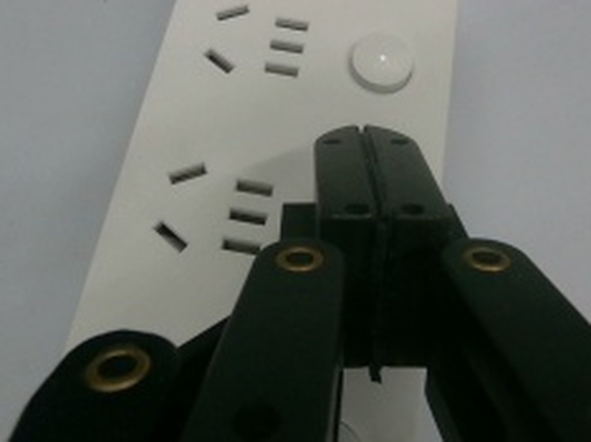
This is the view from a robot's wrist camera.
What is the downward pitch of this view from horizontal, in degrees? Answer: 71
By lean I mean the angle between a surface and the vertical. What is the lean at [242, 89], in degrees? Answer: 89
